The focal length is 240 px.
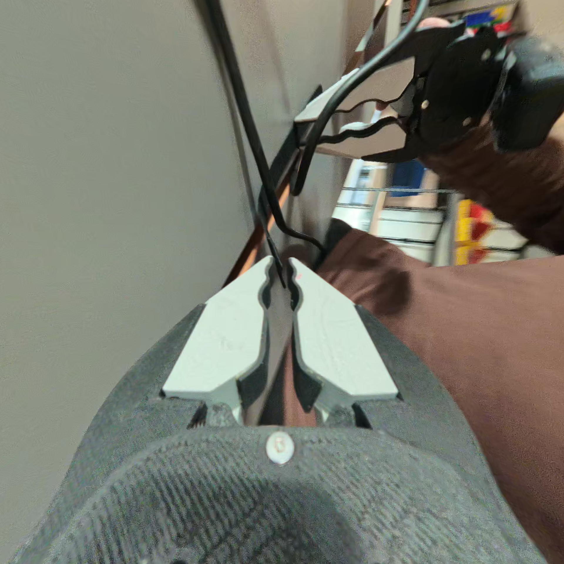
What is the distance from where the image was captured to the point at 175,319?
0.471ft

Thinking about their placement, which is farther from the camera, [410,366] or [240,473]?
[410,366]

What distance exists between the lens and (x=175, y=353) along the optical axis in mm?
75

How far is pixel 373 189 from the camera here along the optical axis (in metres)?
1.93

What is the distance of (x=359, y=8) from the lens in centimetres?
34.1

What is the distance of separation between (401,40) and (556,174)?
28.3 centimetres

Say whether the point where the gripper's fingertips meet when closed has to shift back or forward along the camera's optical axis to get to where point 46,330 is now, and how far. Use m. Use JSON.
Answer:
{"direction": "back", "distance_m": 0.064}

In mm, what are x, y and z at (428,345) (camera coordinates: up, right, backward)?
(-67, 154, -249)

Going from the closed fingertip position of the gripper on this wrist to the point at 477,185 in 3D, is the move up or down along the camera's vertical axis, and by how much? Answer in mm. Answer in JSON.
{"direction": "up", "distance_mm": 120}

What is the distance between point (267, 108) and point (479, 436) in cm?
32.8

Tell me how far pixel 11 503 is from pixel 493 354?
0.33m

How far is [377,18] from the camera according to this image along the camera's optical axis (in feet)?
1.57

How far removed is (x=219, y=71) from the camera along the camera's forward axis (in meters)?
0.14

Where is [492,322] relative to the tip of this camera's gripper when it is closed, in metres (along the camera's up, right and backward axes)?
(-0.056, 0.218, -0.092)

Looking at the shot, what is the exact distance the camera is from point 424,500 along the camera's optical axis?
4.3 cm

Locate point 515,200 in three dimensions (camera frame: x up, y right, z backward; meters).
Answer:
(0.113, 0.325, -0.329)

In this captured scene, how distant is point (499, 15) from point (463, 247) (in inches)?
172.38

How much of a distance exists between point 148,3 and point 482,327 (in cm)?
34.0

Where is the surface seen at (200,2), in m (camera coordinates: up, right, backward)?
(0.139, -0.040, -0.118)

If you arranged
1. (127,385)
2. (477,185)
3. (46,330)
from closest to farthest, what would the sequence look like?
(127,385) → (46,330) → (477,185)

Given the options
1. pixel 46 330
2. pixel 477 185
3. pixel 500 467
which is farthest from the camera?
pixel 477 185

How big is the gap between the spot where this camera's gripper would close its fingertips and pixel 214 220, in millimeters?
52

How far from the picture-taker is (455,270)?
1.024ft

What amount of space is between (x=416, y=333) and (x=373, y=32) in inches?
22.03

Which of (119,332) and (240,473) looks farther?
(119,332)

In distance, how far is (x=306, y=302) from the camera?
9.7cm

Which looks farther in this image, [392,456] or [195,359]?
[195,359]
